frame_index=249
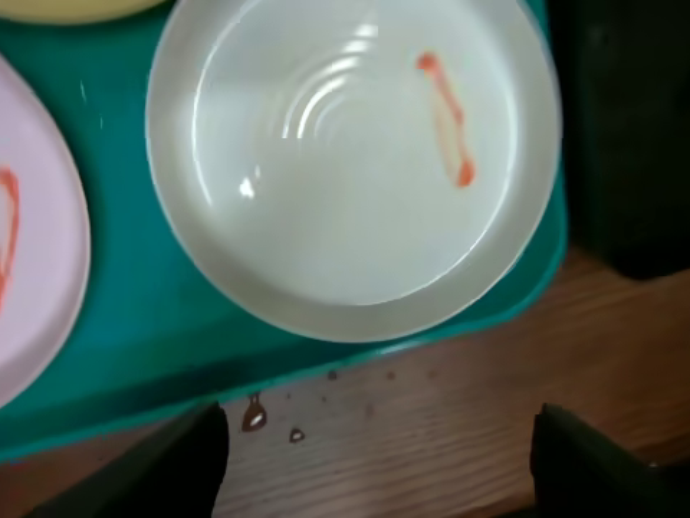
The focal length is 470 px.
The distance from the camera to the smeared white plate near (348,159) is 22.6 centimetres.
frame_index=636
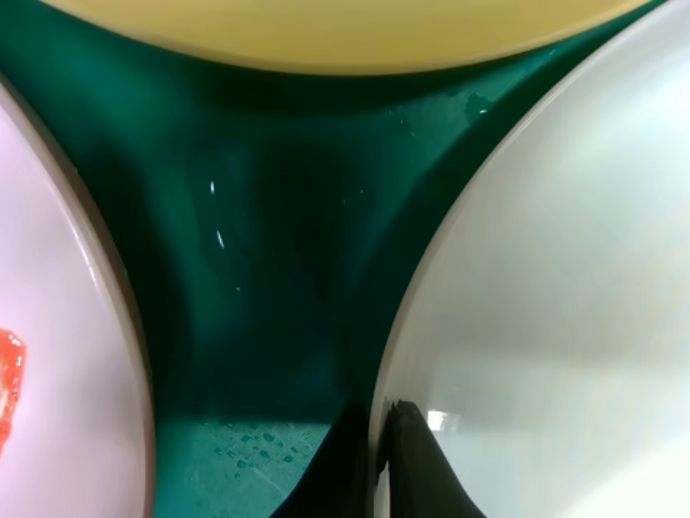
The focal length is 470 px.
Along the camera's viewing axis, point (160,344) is 9.7 centimetres out.
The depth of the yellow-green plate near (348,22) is 7.3 centimetres.
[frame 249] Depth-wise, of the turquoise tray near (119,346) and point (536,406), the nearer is the turquoise tray near (119,346).
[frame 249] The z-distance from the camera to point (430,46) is 22.0 centimetres.
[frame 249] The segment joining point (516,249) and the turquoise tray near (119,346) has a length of 20.0 centimetres.
